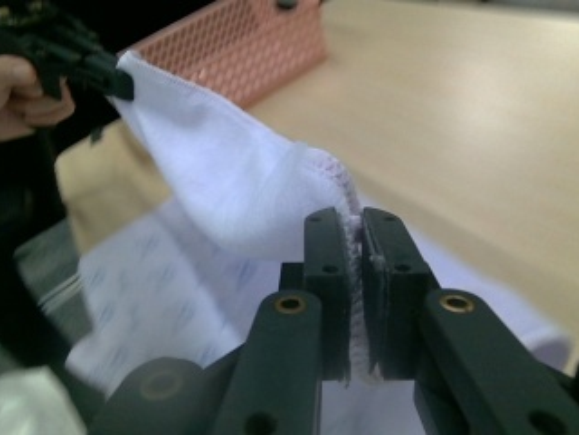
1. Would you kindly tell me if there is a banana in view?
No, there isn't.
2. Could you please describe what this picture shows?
A dark gripper in the foreground holds one end of a white cloth while another dark gripper, held by a hand, holds the other end, with a light wooden table and a pink basket behind them.
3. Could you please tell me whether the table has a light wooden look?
Yes, the table has a light wooden look.
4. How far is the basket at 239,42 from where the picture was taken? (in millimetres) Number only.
490
